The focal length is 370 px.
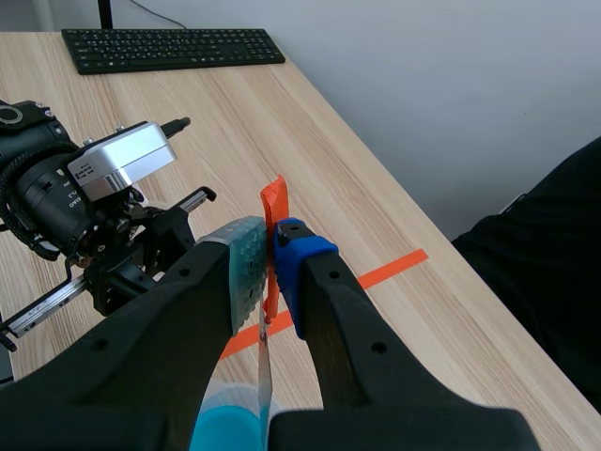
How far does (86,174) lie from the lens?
213mm

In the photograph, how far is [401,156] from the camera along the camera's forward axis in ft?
3.447

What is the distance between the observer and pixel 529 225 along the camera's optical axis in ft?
2.528

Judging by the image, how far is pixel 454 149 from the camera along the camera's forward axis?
1003 mm

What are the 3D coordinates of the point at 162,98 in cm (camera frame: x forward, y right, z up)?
(63.2, -24.8, 21.7)

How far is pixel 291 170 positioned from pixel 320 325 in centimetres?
54.1

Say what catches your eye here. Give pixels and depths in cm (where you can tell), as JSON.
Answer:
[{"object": "keyboard", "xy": [169, 47], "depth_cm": 70.2}, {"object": "sheet", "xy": [264, 376]}]

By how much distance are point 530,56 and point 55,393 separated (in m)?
0.994

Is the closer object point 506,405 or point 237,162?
point 506,405

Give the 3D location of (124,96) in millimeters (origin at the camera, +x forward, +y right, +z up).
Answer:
(608, -303, 212)

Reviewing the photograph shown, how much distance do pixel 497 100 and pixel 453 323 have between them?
2.040 ft

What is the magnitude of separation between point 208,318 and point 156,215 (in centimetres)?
17.3

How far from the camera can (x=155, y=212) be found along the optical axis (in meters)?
0.246

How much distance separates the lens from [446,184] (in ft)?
3.585

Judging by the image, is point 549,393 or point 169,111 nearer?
point 549,393

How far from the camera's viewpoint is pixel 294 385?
16.01 inches

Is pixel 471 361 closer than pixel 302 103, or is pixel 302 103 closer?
pixel 471 361

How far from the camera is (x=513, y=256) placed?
2.519ft
